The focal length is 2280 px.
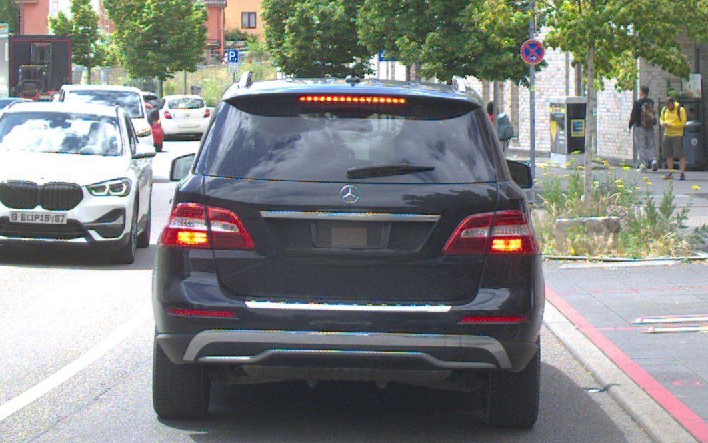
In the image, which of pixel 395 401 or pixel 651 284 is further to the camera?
pixel 651 284

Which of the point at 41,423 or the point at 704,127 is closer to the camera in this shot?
the point at 41,423

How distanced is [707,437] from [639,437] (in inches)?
17.5

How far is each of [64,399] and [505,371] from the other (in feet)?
10.1

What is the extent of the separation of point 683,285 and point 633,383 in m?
6.60

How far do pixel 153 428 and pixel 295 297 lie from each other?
1.21m

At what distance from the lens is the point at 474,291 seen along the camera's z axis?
10339 millimetres

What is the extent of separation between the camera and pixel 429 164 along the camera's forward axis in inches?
422

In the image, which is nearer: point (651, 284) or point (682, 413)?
point (682, 413)

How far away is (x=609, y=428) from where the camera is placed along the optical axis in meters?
11.9

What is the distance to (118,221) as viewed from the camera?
22.8 meters

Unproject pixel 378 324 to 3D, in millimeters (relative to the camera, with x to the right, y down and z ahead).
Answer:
(108, 453, 10113)

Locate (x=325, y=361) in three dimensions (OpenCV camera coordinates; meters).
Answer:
(-0.13, 0.62, 10.22)

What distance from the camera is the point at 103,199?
22.6 m

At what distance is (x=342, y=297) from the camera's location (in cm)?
1034

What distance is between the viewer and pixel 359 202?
34.0ft

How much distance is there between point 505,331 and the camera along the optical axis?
10.3 meters

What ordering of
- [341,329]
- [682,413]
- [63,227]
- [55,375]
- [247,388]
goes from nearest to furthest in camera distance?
[341,329] → [247,388] → [682,413] → [55,375] → [63,227]

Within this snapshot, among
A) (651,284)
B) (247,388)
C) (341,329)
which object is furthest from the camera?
(651,284)

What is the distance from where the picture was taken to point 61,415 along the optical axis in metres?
11.8

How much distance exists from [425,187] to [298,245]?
2.08 ft

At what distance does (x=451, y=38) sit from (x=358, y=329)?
2869 cm

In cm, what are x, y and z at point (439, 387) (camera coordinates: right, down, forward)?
(40, 76, 1059)
